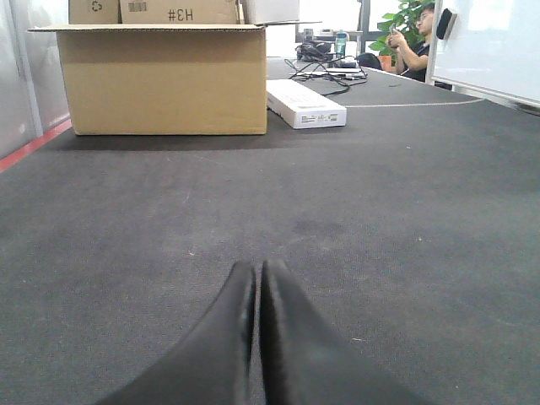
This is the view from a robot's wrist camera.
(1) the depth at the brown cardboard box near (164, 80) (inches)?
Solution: 36.4 inches
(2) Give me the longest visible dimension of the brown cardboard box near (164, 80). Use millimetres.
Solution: 442 millimetres
